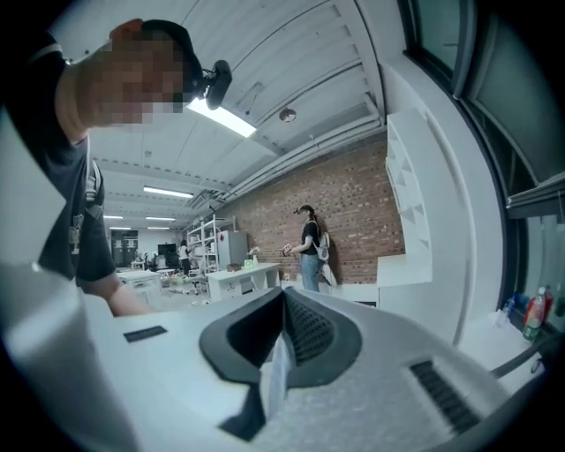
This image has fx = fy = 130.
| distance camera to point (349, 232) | 1.9 m |
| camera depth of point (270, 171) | 2.5 m |
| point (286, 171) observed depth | 2.6 m |
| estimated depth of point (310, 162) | 2.3 m |
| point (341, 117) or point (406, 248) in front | Point (406, 248) |
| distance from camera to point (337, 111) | 1.6 m |
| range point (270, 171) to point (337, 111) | 1.6 m |
